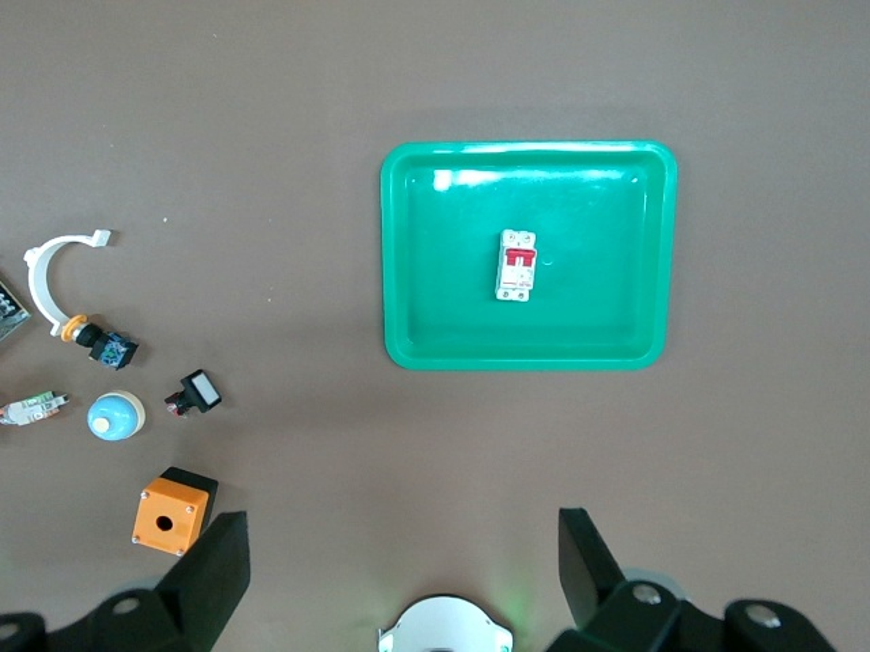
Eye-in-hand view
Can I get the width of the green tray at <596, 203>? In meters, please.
0.33 m
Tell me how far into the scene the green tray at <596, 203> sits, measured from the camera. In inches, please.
24 in
